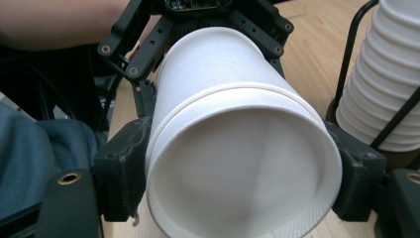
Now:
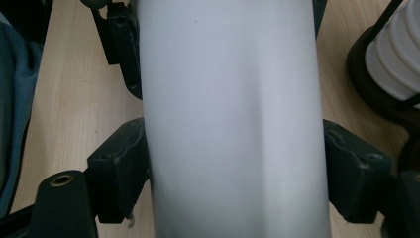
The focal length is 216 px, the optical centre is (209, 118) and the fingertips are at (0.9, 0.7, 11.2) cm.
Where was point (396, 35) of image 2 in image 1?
[352, 94]
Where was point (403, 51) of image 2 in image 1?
[359, 103]
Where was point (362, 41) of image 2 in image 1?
[332, 104]
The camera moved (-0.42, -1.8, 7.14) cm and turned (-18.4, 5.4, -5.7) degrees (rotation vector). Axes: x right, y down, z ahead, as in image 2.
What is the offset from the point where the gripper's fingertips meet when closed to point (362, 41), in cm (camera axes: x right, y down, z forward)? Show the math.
Same point in image 1: (332, 104)
Lens distortion: small
Without the rotation = (332, 104) rotated by (18.4, -5.4, 5.7) degrees = (317, 45)
Shift in x = 317 - 362 = -45 px
Pixels from centre = 317 - 209 = 108 px
Depth = (focal length * move right - pixels from centre * move ahead) / shift = (216 * (-0.42) - 108 * 7.14) / (-45) = (-90.72 - 771.12) / (-45) = -861.84 / (-45) = 19.2 cm
Right of the camera: about 13.7 cm
Down from the camera: about -7.0 cm
Offset = (right, down, depth) - fingertips = (13.7, -7.0, 19.2) - (0.9, 0.7, 11.2) = (12.8, -7.7, 8.0) cm
Is that point where the fingertips would close? no
